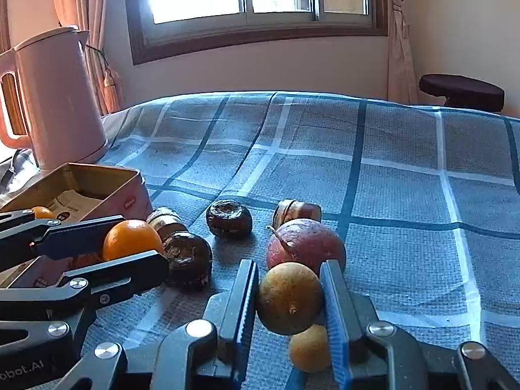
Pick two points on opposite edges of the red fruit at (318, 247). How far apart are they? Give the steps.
True size ≈ 4.7 cm
Endpoints: (269, 241), (345, 251)
Apparent size = √((345 − 269)² + (251 − 241)²) = 77 px
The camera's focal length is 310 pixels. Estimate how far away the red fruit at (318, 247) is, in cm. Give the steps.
Depth = focal length × true size ÷ apparent size = 310 × 4.7 ÷ 77 = 18.9 cm
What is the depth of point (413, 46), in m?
2.198
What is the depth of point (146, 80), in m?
1.103
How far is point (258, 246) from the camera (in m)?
0.245
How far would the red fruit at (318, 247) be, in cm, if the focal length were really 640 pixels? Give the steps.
Depth = focal length × true size ÷ apparent size = 640 × 4.7 ÷ 77 = 39.1 cm
